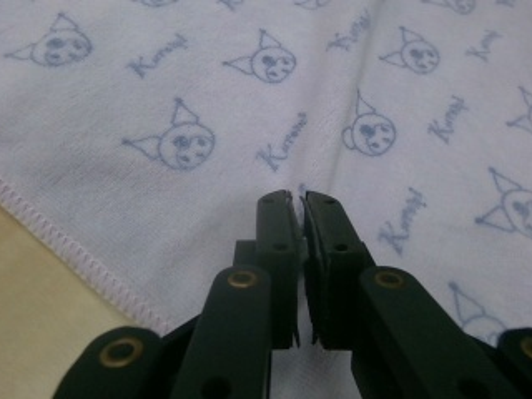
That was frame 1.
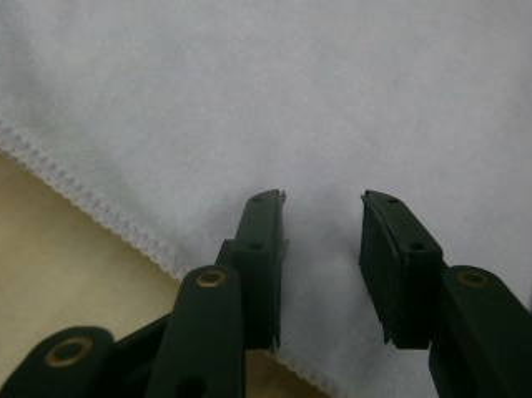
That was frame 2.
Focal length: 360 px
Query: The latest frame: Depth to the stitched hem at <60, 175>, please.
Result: approx. 4.6 inches
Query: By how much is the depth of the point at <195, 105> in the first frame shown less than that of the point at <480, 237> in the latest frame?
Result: 1.0 inches
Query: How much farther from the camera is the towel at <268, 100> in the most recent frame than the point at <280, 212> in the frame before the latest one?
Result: 2.8 inches
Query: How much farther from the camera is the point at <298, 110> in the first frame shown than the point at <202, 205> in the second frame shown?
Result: 1.0 inches
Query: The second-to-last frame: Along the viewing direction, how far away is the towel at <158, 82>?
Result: approx. 5.9 inches
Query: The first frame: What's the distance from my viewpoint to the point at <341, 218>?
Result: approx. 3.6 inches
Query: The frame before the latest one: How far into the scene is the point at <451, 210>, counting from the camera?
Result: approx. 6.2 inches
